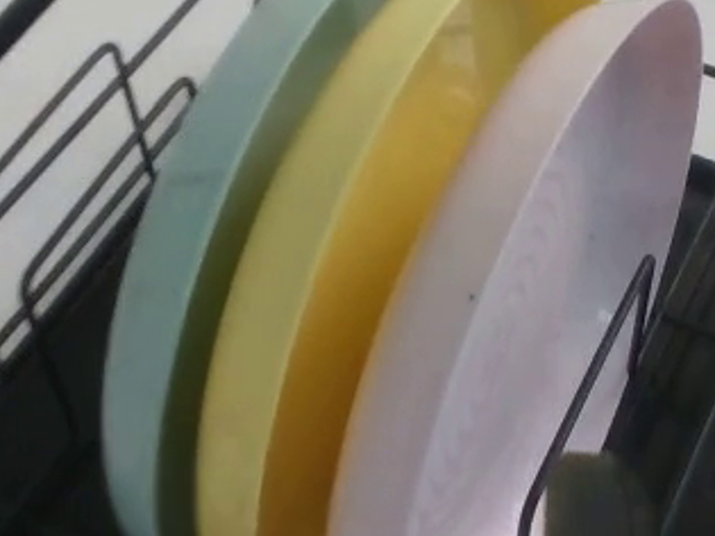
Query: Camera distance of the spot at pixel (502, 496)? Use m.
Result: I'd say 0.342 m.
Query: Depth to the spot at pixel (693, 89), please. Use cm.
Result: The spot at pixel (693, 89) sits about 34.8 cm away.
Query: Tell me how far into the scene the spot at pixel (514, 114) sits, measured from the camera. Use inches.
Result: It's about 10.0 in away.
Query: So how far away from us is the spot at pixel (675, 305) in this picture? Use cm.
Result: The depth is 43.9 cm.
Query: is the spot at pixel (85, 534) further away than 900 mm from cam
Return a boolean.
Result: False
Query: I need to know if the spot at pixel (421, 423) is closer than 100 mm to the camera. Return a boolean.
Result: False
